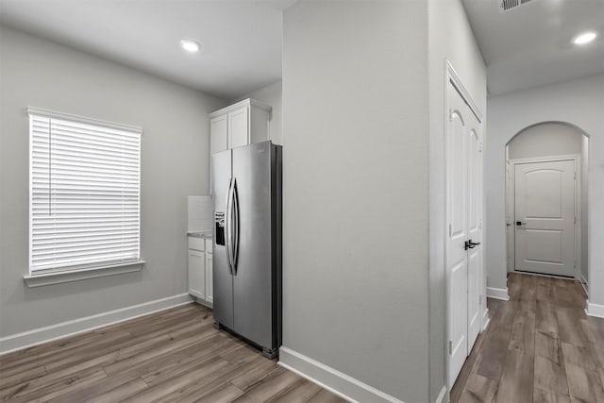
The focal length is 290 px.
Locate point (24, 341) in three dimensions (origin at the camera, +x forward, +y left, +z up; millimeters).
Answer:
(2602, 2509, -1261)

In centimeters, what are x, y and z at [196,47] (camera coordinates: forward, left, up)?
(291, 106, 155)

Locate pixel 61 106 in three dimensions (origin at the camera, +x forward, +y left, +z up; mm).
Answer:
(2848, 2374, 942)

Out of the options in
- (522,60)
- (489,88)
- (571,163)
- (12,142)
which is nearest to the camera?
(12,142)

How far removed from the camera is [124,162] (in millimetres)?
3285

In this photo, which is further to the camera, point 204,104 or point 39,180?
point 204,104

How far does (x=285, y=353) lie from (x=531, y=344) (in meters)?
2.26

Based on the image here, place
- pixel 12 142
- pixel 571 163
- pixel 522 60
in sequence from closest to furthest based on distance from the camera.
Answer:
pixel 12 142, pixel 522 60, pixel 571 163

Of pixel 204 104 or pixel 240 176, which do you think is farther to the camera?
pixel 204 104

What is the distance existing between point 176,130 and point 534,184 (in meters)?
6.12

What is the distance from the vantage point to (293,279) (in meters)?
2.28

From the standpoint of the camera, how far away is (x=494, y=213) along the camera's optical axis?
13.3 feet

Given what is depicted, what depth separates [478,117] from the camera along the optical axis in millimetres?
2793

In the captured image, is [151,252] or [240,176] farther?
[151,252]

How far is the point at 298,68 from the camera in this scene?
7.39ft

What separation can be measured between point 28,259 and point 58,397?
138 cm

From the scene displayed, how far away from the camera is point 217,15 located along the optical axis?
2.43 meters

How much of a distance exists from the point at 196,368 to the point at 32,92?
2.90m

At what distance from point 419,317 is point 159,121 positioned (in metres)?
3.55

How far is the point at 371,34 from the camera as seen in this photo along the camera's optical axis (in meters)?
1.80

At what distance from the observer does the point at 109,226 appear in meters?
3.18

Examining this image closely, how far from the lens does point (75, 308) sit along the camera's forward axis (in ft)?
9.59

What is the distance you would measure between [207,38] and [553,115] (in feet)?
13.9
